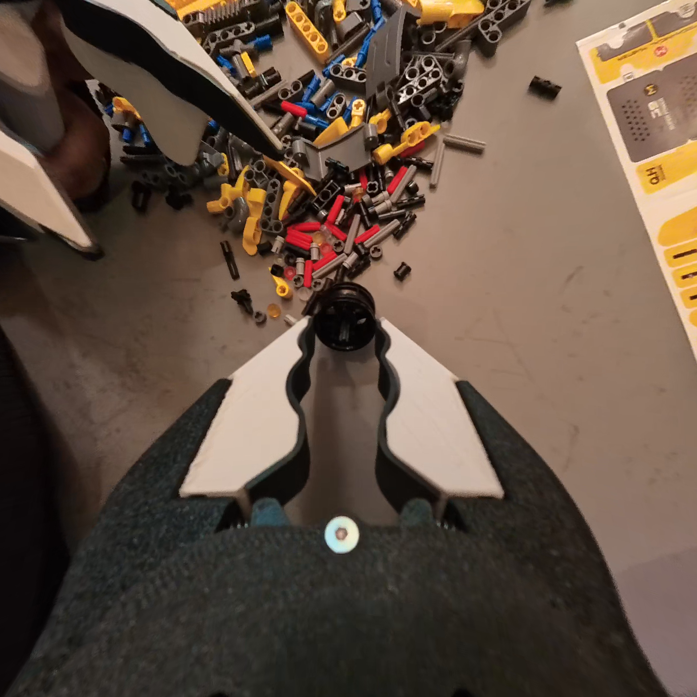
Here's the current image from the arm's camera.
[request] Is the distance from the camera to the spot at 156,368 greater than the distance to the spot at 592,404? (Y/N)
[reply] Y
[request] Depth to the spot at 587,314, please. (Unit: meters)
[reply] approx. 0.156 meters
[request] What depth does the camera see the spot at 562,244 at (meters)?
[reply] approx. 0.158 meters
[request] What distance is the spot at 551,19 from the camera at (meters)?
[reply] approx. 0.161 meters
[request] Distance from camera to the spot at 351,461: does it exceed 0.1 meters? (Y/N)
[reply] Y
